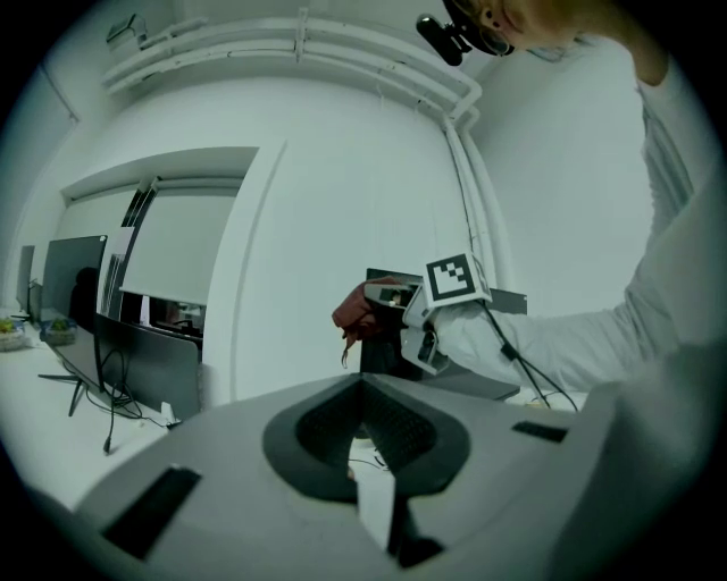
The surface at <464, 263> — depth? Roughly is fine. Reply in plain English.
In camera coordinates, the surface at <464, 263> has a depth of 19 centimetres.
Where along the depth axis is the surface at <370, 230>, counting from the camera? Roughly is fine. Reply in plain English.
The surface at <370, 230> is at a depth of 64 centimetres.
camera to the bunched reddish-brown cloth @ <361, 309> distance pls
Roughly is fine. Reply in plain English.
The estimated depth of the bunched reddish-brown cloth @ <361, 309> from the camera is 30 centimetres.
